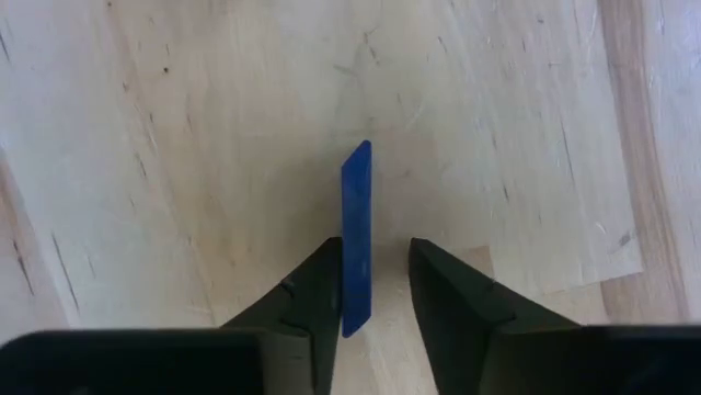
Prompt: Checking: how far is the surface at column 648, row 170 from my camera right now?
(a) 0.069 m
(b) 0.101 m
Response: b

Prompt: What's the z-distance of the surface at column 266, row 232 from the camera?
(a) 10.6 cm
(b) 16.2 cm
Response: a

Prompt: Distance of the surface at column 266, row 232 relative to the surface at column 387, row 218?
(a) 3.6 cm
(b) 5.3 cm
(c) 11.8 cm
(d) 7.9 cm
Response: a

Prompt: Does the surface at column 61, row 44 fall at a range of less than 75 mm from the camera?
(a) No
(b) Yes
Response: a

